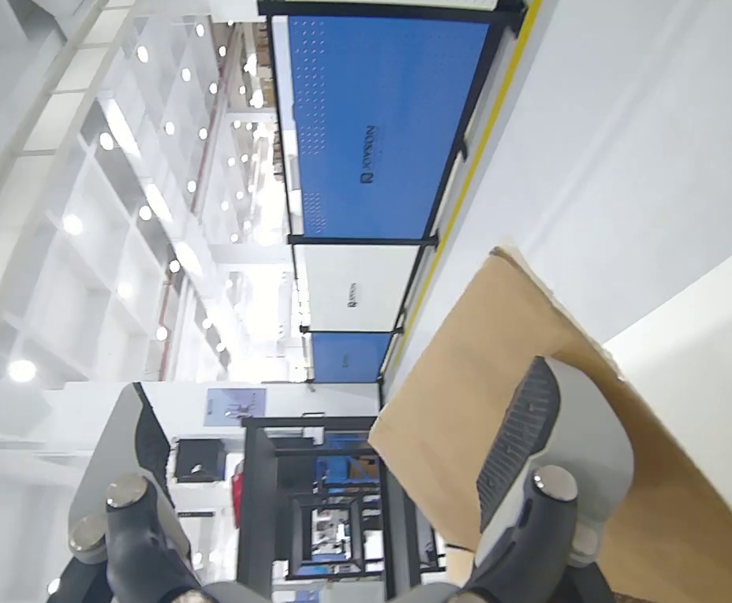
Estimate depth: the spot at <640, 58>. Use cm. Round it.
113

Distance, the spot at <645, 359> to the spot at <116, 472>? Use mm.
374

